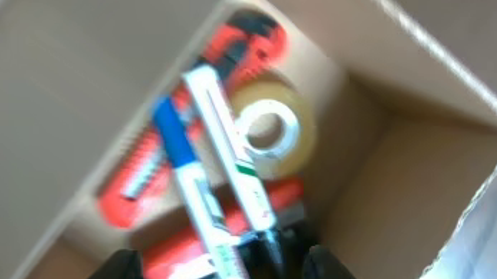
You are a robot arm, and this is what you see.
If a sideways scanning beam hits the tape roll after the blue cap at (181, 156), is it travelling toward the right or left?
right
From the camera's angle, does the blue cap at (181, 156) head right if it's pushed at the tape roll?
yes
